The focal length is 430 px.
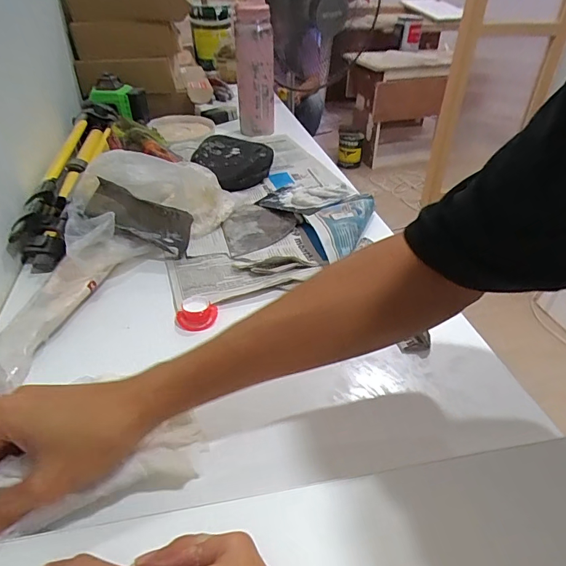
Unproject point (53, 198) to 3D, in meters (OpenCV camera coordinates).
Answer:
(-0.309, -0.114, 0.573)

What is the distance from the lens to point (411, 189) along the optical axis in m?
2.696

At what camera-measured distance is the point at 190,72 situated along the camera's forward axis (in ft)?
3.962

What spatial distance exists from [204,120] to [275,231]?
0.514 m

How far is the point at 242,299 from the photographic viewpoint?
0.483 m

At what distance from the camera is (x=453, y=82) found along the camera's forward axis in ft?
7.154

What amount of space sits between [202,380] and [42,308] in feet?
0.844

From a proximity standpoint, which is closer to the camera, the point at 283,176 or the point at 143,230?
the point at 143,230

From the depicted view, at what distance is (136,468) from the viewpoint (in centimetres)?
29.7

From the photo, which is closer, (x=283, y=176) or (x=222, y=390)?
(x=222, y=390)

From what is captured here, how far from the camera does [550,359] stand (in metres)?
1.411

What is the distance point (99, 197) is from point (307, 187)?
1.034 feet

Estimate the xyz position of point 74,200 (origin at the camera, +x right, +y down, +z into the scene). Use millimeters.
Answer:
(-272, -107, 555)

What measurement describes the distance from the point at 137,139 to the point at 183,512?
24.18 inches

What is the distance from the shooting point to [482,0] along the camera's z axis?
6.402 ft

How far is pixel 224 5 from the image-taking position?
1552 mm

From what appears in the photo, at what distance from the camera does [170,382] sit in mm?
281

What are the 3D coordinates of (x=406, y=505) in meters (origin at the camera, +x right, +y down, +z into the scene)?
(0.083, 0.150, 0.286)

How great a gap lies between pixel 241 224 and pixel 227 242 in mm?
50

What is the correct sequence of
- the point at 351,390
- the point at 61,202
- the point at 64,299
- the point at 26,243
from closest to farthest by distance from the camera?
the point at 351,390 → the point at 64,299 → the point at 26,243 → the point at 61,202

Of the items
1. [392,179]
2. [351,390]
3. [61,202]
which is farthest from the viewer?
[392,179]

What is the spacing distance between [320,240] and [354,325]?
26.2 cm

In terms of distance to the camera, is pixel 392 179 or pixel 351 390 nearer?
pixel 351 390
